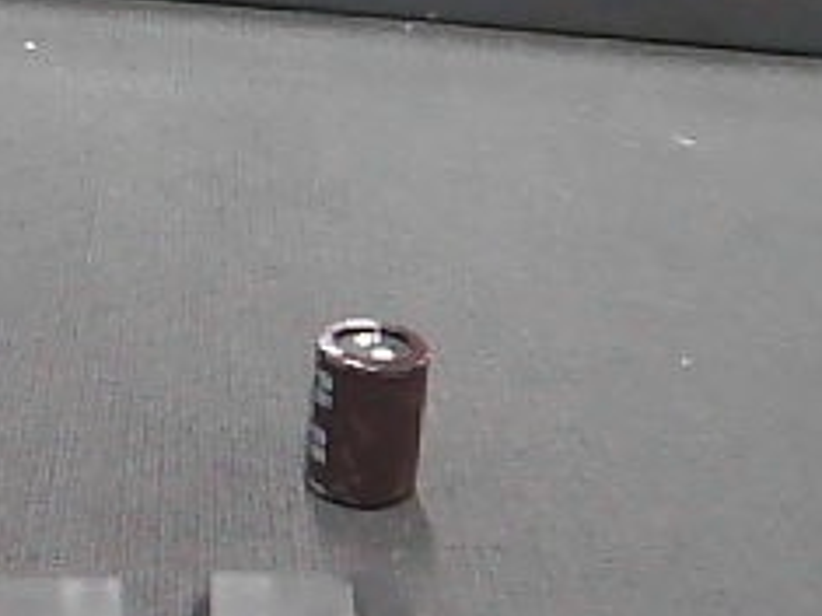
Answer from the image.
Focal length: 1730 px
How long is the small dark cylinder, as best you can tell? (in millimetres)
About 48 mm.
Does a 10 mm opening suffice to grasp the small dark cylinder across its width? Return a boolean.
False
From the camera, how far is the small dark cylinder? (in millimetres)
About 442 mm.
